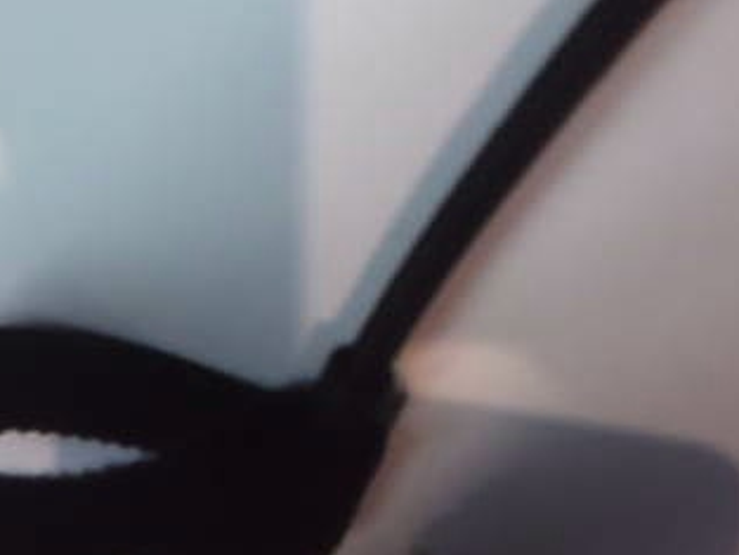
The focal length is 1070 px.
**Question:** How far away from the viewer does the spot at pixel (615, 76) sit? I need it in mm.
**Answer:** 75 mm

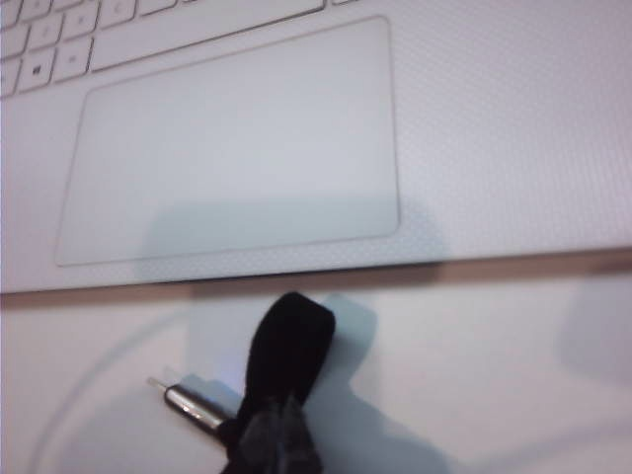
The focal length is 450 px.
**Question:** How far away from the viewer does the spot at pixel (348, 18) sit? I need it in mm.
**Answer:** 134 mm

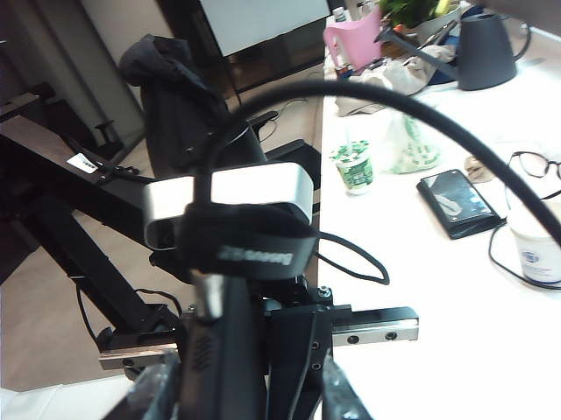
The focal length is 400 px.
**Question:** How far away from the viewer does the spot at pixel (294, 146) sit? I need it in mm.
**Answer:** 1679 mm

